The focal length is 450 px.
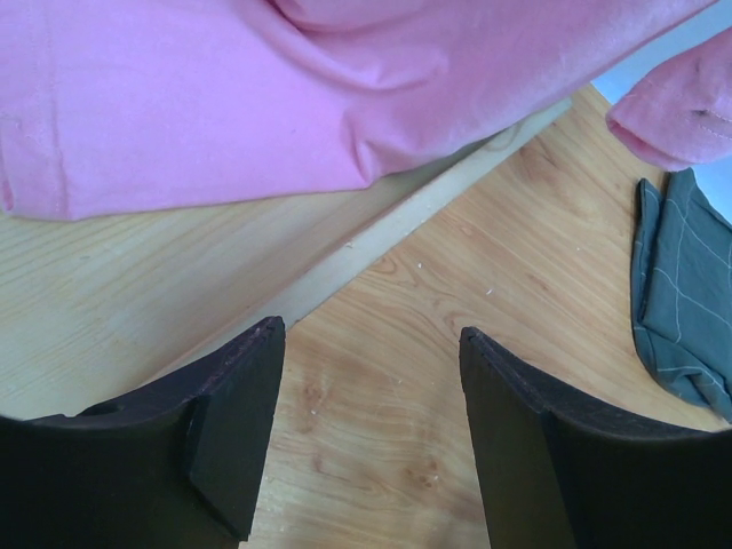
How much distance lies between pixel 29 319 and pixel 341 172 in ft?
0.570

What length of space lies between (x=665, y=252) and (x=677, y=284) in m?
0.035

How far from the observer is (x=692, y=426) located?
0.437 meters

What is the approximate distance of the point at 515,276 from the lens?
34.9 centimetres

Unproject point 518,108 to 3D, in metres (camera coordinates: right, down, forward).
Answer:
(0.070, -0.082, 0.214)

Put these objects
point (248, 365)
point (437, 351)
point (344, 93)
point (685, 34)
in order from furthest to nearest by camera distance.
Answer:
point (685, 34)
point (437, 351)
point (344, 93)
point (248, 365)

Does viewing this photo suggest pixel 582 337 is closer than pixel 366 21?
No

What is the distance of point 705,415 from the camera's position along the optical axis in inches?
17.79

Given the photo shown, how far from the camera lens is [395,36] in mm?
245

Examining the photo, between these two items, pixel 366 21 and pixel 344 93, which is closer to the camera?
pixel 366 21

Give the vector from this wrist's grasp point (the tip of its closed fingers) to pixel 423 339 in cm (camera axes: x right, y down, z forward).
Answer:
(3.4, 2.1, 14.2)

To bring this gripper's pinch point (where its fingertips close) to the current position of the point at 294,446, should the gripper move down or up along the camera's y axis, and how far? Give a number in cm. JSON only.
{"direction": "down", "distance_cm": 7.0}

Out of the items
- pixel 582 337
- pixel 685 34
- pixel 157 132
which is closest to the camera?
pixel 157 132

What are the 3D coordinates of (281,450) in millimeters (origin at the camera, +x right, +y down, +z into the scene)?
(-47, 89, 230)

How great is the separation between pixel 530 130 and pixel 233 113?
0.199 meters

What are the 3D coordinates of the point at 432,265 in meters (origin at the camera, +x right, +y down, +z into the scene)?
(0.041, -0.009, 0.309)

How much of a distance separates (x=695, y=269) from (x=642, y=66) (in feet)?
0.726

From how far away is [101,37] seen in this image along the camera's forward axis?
0.217 meters

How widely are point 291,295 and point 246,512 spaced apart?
3.81 inches

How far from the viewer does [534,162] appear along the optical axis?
15.53 inches

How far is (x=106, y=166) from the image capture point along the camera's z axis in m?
0.207

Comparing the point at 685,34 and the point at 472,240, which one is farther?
the point at 685,34

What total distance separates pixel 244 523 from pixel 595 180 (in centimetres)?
44.5

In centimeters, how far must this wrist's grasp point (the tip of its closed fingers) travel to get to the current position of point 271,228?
12.1

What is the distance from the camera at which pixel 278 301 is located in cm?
19.0

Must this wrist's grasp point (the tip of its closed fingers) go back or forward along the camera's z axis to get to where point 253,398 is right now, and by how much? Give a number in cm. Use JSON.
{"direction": "back", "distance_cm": 3.5}

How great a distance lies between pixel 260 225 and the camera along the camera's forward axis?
0.798 ft
